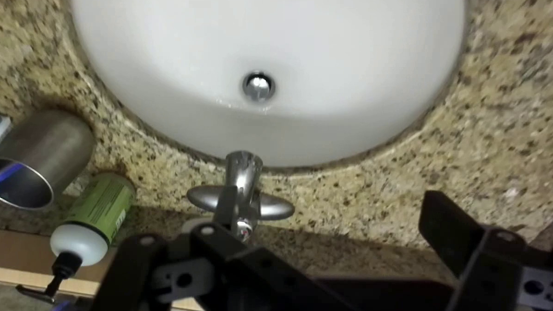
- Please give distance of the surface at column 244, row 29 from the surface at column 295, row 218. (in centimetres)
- ~28.9 centimetres.
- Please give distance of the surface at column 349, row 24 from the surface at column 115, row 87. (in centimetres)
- ~28.8 centimetres.
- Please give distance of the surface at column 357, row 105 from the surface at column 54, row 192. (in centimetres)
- ~36.1 centimetres.
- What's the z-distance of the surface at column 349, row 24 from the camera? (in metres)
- ~0.345 metres.
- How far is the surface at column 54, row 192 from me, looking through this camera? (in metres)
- ~0.375 metres.
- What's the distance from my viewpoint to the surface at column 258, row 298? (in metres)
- ~0.086 metres.
